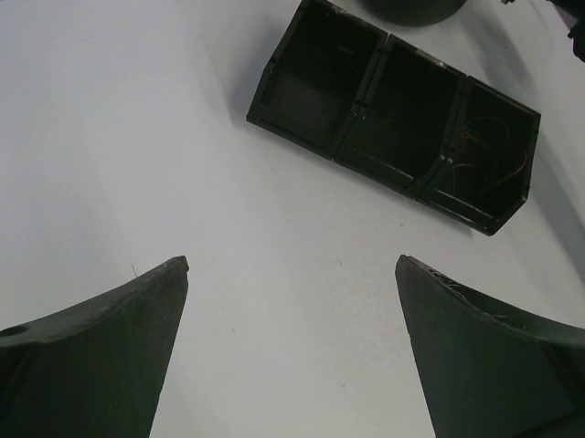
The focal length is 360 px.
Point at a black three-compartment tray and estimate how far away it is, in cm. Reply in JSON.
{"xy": [315, 96], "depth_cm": 50.6}
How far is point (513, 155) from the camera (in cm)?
49.2
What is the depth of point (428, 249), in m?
0.486
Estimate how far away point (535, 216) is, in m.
0.542
